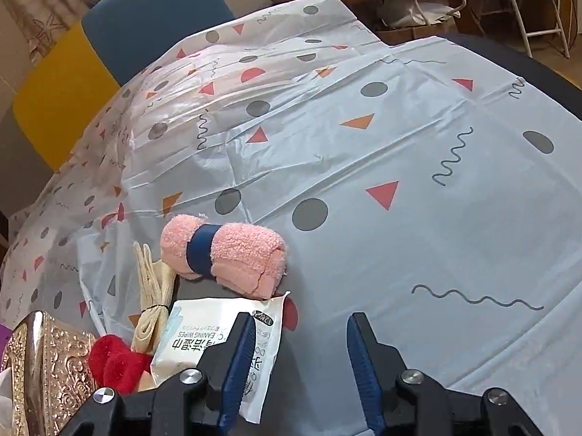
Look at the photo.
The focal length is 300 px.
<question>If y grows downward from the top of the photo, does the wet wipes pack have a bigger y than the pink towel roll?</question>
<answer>yes</answer>
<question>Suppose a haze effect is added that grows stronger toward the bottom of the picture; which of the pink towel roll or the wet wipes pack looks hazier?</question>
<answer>the wet wipes pack</answer>
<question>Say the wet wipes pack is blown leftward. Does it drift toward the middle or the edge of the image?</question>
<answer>the edge</answer>
